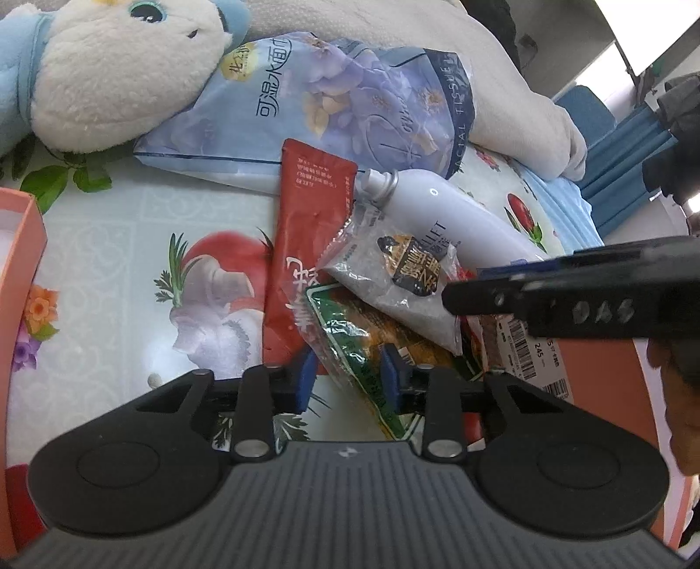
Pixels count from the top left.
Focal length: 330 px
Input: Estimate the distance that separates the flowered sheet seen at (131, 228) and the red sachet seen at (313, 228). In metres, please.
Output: 0.107 metres
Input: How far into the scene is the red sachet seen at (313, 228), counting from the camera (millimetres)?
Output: 193 millimetres
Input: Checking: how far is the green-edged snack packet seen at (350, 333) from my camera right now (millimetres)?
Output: 171 millimetres
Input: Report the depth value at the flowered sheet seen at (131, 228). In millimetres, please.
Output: 148 millimetres
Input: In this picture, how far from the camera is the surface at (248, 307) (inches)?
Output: 6.5 inches
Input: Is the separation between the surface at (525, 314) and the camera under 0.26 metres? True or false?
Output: true
